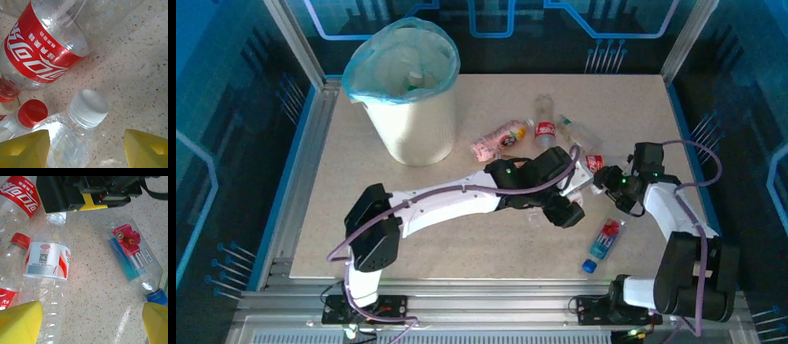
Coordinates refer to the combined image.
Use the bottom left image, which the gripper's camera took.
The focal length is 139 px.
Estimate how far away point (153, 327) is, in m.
0.079
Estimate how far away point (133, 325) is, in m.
0.244
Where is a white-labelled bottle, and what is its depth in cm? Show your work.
Location: (47, 261)
Opposite edges: (23, 275), (66, 279)
Apparent size = sqrt((66 - 23)^2 + (279 - 275)^2) = 43 px
Actual size ≈ 6.0 cm
Distance = focal length * actual size / apparent size = 139 * 6.0 / 43 = 19.4 cm
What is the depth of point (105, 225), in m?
0.285
